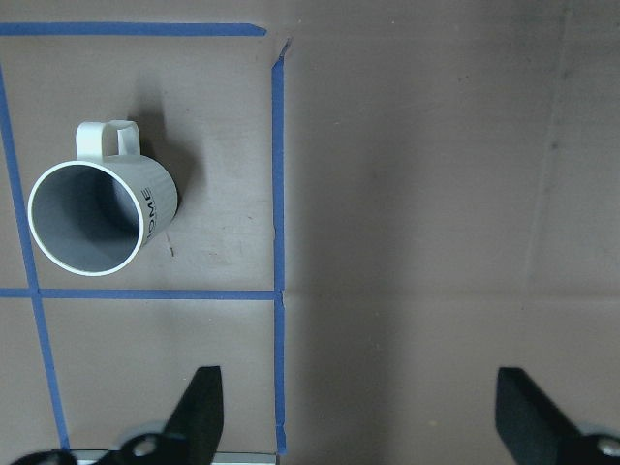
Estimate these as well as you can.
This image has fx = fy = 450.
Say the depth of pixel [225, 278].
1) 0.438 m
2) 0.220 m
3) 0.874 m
1
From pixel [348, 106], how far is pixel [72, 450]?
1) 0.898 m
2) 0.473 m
2
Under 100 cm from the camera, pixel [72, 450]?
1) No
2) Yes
2
